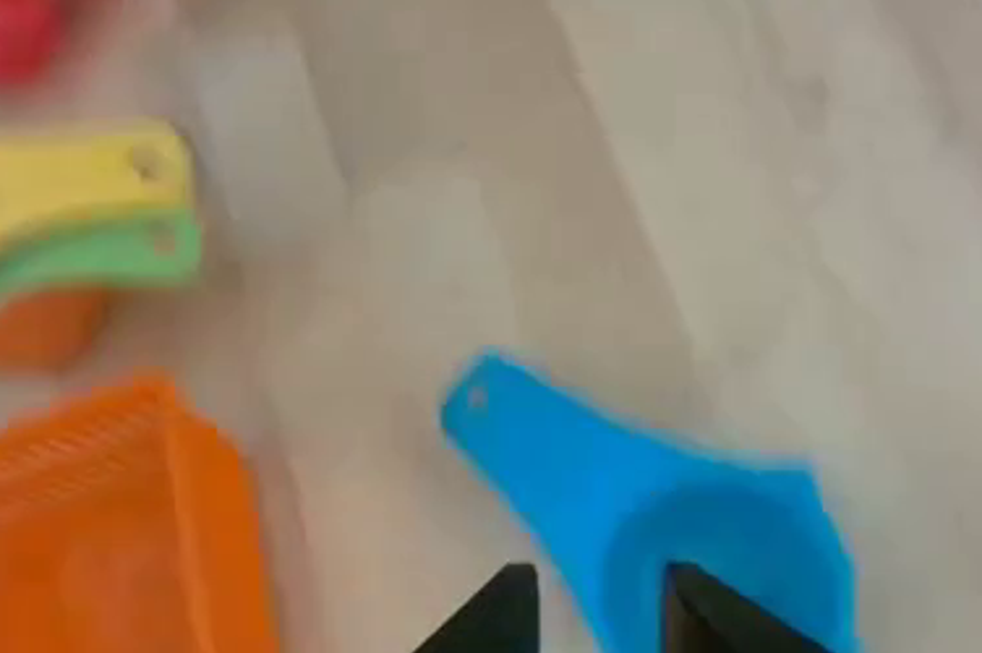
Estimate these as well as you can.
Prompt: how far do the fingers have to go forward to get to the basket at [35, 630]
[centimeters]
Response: Around 17.1 cm to go.

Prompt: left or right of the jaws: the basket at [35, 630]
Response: Left, no doubt.

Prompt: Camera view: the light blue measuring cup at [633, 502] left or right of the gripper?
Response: I'm going with right.

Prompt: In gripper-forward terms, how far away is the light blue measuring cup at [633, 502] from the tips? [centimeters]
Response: About 11.1 cm.

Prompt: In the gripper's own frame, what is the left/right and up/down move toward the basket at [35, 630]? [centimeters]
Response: The alignment correction needed for the basket at [35, 630] in the tool frame is 18.8 cm to the left and 11.4 cm down.

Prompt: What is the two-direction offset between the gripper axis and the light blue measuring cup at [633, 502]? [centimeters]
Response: You'd move 2.0 cm to the right and 3.6 cm down.

